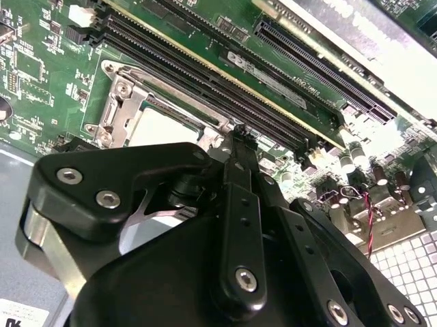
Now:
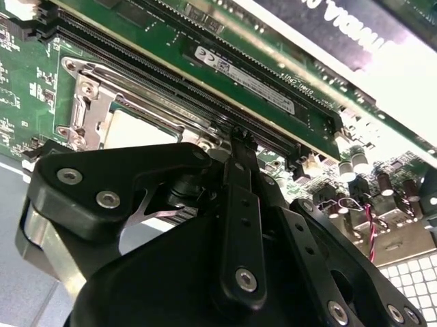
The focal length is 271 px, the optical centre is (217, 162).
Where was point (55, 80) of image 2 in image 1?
[91, 81]
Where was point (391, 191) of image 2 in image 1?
[385, 181]
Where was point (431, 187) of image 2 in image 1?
[419, 177]
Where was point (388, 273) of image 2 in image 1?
[385, 255]
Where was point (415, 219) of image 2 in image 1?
[406, 206]
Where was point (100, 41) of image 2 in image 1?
[139, 46]
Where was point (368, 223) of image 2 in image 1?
[366, 211]
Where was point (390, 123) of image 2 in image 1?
[394, 99]
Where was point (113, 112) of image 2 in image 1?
[142, 110]
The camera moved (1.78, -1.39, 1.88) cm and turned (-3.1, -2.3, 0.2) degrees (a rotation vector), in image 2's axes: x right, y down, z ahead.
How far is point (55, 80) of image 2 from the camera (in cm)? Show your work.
Same point in image 1: (91, 81)
Lens distortion: small
With the camera's turn undone = (91, 81) rotated by (3.1, 2.3, -0.2) degrees = (102, 67)
Shift in x = 102 - 55 = 47 px
Pixels from centre = 102 - 217 = -115 px
Depth = (focal length × move right - pixels from centre × move ahead) / shift = (271 × 1.78 - (-115) × 1.88) / 47 = (482.38 - (-216.2)) / 47 = 698.58 / 47 = 14.9 cm
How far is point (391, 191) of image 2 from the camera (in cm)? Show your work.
Same point in image 1: (385, 181)
Lens distortion: small
With the camera's turn undone = (385, 181) rotated by (3.1, 2.3, -0.2) degrees = (400, 166)
Shift in y = 166 - 191 = -25 px
Pixels from centre = 166 - 162 = 4 px
Depth = (focal length × move down - pixels from centre × move ahead) / shift = (271 × (-1.39) - 4 × 1.88) / (-25) = (-376.69 - 7.52) / (-25) = -384.21 / (-25) = 15.4 cm
